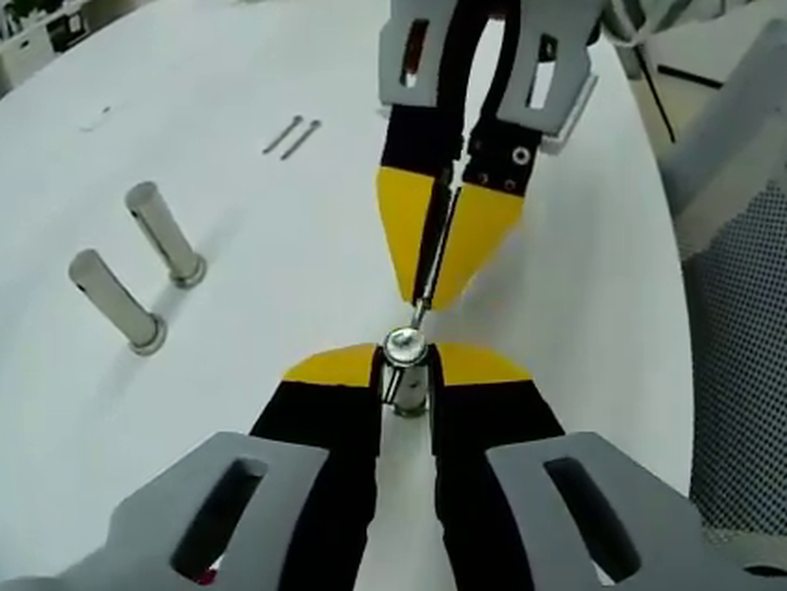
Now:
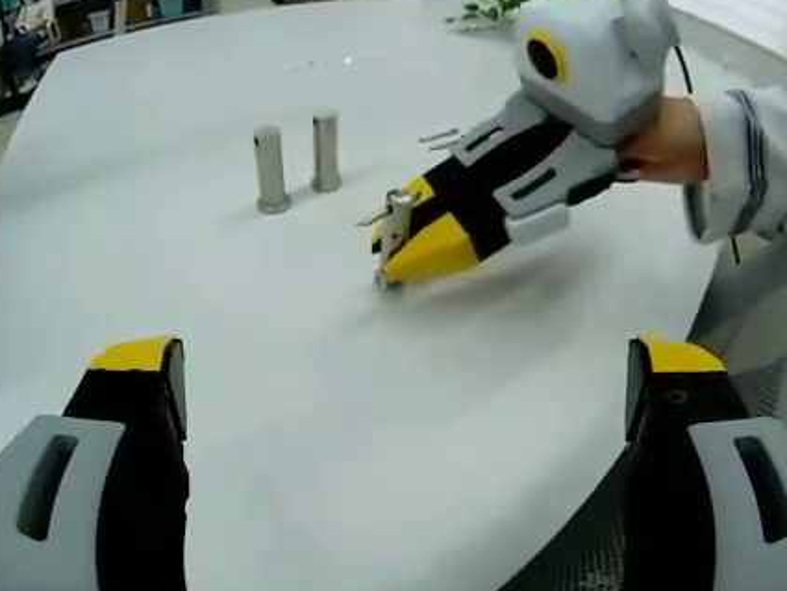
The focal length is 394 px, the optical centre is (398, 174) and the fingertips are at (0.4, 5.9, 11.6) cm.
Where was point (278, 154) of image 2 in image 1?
[112, 279]
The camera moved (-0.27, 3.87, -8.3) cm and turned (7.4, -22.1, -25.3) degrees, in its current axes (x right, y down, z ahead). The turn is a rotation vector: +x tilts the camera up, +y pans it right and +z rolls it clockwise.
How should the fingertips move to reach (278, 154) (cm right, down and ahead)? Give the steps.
In image 1: (112, 279)
Lens distortion: noticeable, but triangulation still works here
Corrected for the turn = (112, 279) rotated by (-7.4, 22.1, 25.3) degrees = (270, 227)
Parallax in y = 227 − 154 = 73 px
Pixels from centre = 227 − 174 = 53 px
Depth = (focal length × move down − pixels from centre × move ahead) ÷ parallax = (394 × 3.87 − 53 × (-8.3)) ÷ 73 = (1524.78 − (-439.9)) ÷ 73 = 1964.68 ÷ 73 = 26.9 cm
Right of the camera ≈ -8.4 cm
Down from the camera ≈ -1.5 cm
From the fingertips = (right, down, depth) − fingertips = (-8.4, -1.5, 26.9) − (0.4, 5.9, 11.6) = (-8.8, -7.4, 15.3) cm
Between the fingers? no
